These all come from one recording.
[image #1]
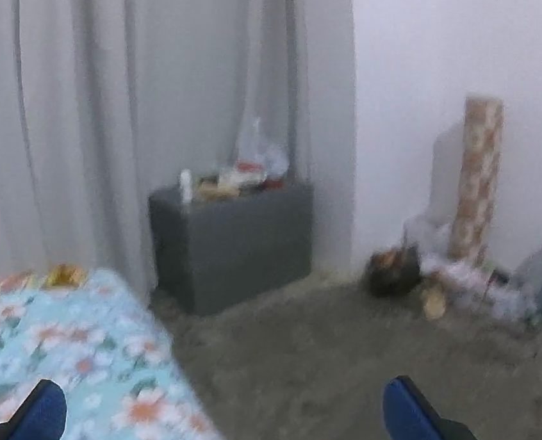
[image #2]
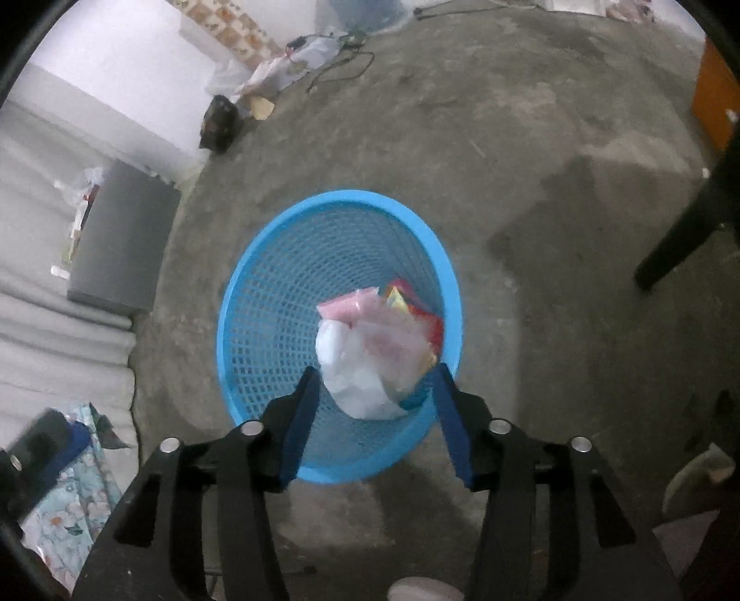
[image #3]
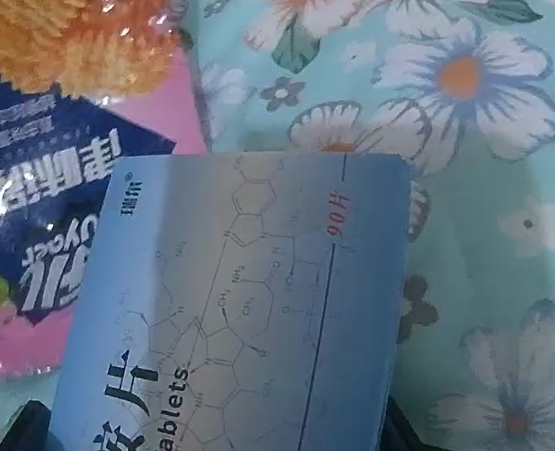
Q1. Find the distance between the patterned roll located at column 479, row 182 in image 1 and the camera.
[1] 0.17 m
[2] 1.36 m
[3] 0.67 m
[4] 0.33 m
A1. [2]

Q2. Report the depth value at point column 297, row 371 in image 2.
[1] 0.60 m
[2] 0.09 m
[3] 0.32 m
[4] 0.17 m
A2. [3]

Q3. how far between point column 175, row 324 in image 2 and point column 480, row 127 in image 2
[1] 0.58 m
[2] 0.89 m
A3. [2]

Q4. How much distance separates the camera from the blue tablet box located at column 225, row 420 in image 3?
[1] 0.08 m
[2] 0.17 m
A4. [1]

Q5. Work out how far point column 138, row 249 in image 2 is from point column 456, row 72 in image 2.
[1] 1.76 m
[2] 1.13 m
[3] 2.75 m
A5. [2]

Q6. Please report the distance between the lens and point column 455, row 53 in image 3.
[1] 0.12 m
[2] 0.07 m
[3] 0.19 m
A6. [3]

